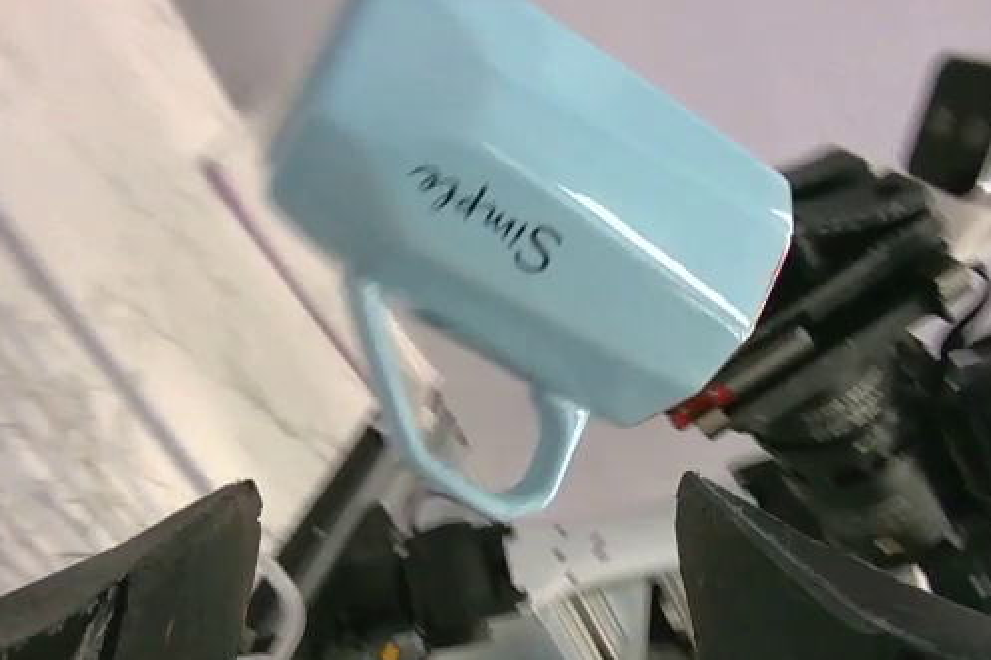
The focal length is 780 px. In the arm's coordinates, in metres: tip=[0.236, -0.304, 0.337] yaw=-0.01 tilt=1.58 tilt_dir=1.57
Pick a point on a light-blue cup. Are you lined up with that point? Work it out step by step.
Light-blue cup: pixel (505, 186)
Spot straight below the gripper: left of the picture
Offset right in the picture ≈ -0.025 m (as if seen from straight overhead; perspective puts the point's pixel right of the landing spot)
Offset up in the picture ≈ 0.053 m
Picture right, in the arm's axes = (cos(yaw), sin(yaw)) = (cos(-0.01), sin(-0.01)) = (1.000, -0.010)
Picture up, in the arm's axes = (-sin(yaw), cos(yaw)) = (0.010, 1.000)
Move = offset right × picture right + offset up × picture up = -0.025 × (1.000, -0.010) + 0.053 × (0.010, 1.000) = (-0.024, 0.053) m
Goal = tip + move = (0.236, -0.304) + (-0.024, 0.053) = (0.212, -0.251) m
Distance to move = √((-0.024)² + 0.053²) = 0.058 m
Lined up (within 0.02 m)? 0.058 ≥ 0.02, so no
